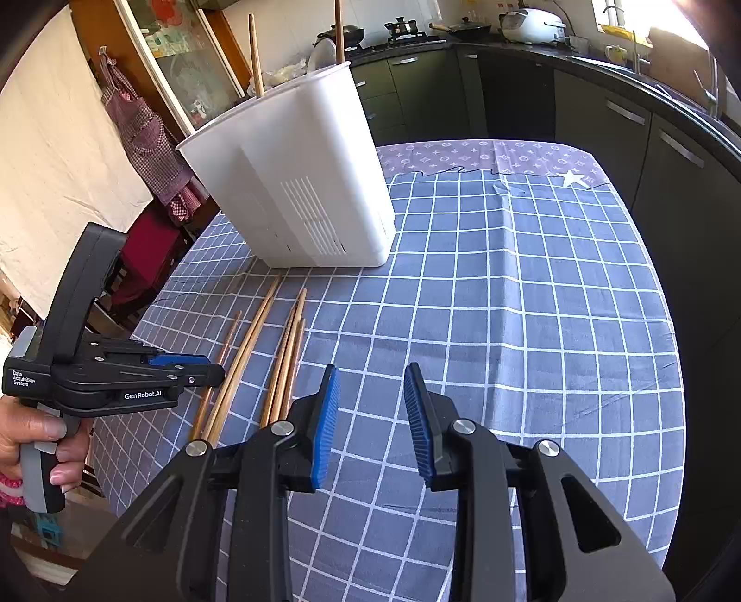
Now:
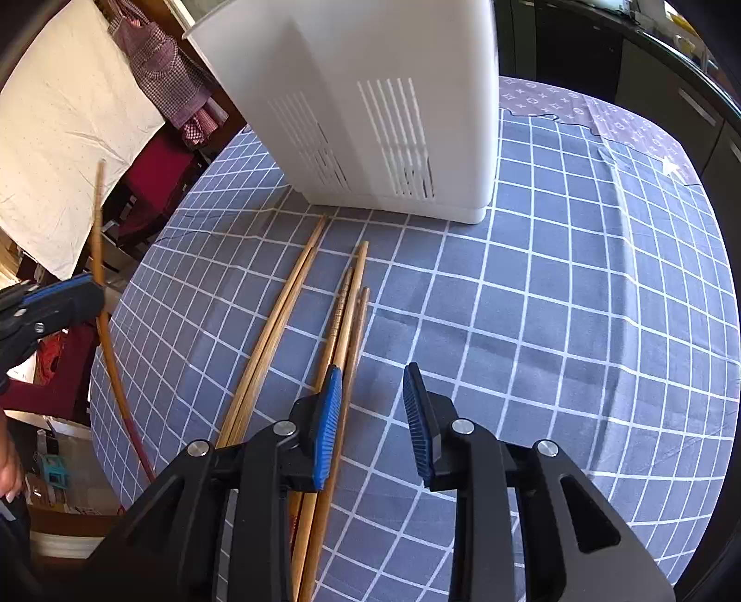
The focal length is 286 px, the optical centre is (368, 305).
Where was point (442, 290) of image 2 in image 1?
[354, 314]
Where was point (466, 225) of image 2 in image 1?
[374, 268]
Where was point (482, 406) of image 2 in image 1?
[383, 387]
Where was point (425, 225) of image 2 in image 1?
[346, 272]
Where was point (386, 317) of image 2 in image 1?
[317, 337]
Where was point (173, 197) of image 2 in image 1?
[162, 271]
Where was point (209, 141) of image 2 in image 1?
[193, 218]
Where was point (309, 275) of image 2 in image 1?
[268, 316]
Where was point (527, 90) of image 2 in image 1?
[442, 150]
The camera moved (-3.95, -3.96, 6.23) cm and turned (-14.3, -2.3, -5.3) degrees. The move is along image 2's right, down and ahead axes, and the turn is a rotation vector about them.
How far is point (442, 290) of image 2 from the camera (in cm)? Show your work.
In image 1: (354, 314)
Lens distortion: small
With the camera's turn undone = (354, 314) rotated by (14.3, 2.3, 5.3) degrees = (368, 241)
Shift in x = 368 - 442 = -74 px
Pixels from centre = 368 - 368 = 0 px
Depth = (focal length × move right - pixels from centre × move ahead) / shift = (286 × (-3.95) - 0 × 6.23) / (-74) = (-1129.7 - 0) / (-74) = -1129.7 / (-74) = 15.3 cm
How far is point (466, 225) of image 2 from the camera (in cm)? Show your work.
In image 1: (374, 268)
Lens distortion: too large to triangulate
Estimated depth ≈ 16.2 cm
